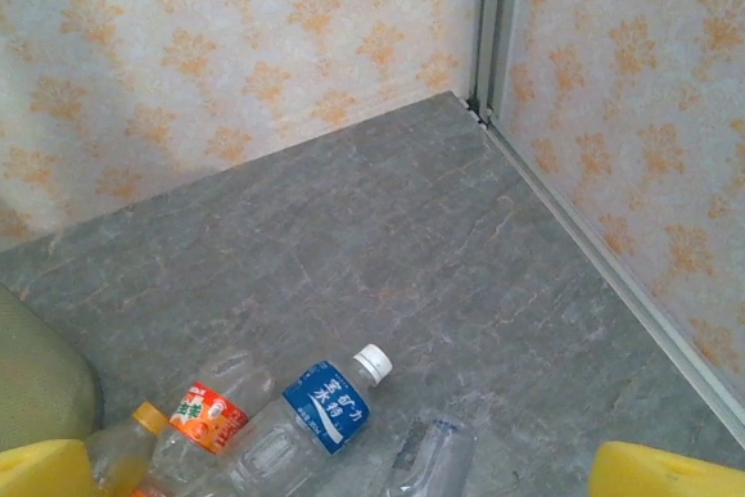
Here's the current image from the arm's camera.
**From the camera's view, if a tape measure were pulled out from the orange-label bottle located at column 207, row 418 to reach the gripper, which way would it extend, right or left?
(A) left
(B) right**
B

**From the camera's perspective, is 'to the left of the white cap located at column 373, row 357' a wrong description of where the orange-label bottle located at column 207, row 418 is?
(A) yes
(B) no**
B

